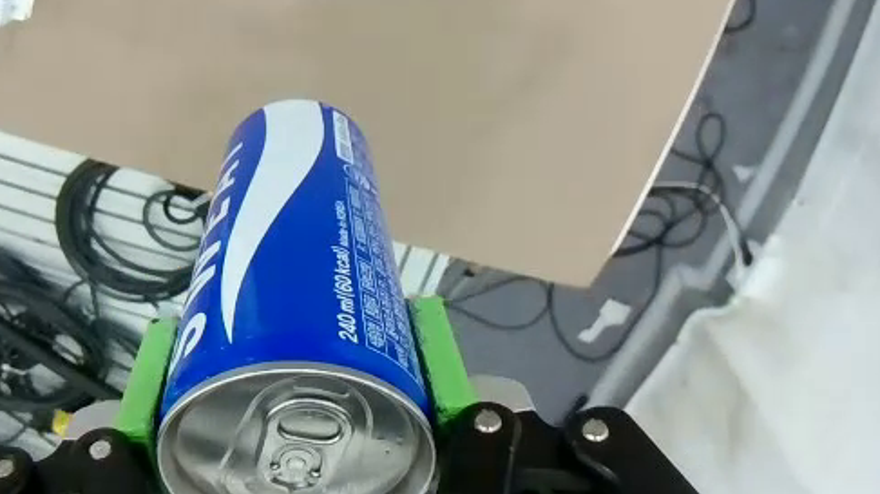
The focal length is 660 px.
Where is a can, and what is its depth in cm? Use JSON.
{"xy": [297, 408], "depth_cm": 10.4}
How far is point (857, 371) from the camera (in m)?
1.051
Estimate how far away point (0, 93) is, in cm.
43.6
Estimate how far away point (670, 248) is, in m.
1.652
